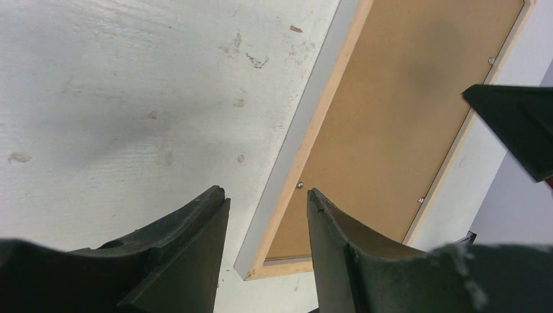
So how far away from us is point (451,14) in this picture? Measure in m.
0.325 m
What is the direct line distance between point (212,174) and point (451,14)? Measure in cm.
32.9 cm
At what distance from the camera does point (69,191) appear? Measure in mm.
168 mm
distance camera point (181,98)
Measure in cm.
18.6 cm
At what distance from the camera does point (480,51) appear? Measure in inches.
15.8 in
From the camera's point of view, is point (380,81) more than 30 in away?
no
